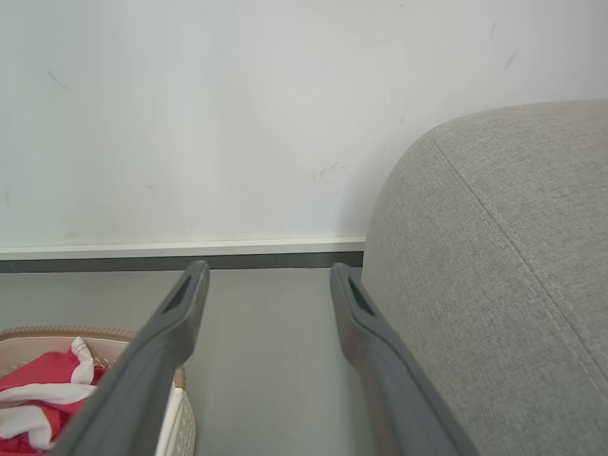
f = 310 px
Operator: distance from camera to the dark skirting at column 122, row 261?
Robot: 23.7 inches
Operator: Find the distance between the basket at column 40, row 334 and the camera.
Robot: 13.1 inches
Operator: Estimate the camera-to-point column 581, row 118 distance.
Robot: 9.7 inches
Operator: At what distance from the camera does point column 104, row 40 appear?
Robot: 14.7 inches
